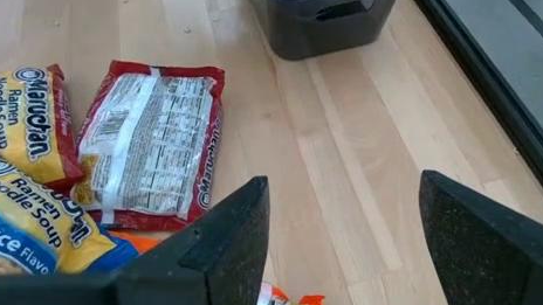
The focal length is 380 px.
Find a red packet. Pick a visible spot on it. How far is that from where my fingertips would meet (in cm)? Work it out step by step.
Where the fingertips would meet: pixel (343, 194), depth ~ 10.9 cm
Red packet: pixel (156, 138), depth ~ 29.6 cm
Ahead = object depth - fingertip depth = 29.6 - 10.9 = 18.7 cm
Right of the fingertips ~ -12.8 cm
Down from the fingertips ~ -1.2 cm
Total distance = sqrt(ahead**2 + right**2 + down**2) = sqrt(18.7**2 + (-12.8)**2 + (-1.2)**2) = 22.7 cm
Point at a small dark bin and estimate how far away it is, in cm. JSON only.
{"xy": [324, 13], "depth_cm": 34.2}
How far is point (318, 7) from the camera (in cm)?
33.3
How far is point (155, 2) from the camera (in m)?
0.424
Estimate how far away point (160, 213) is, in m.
0.277
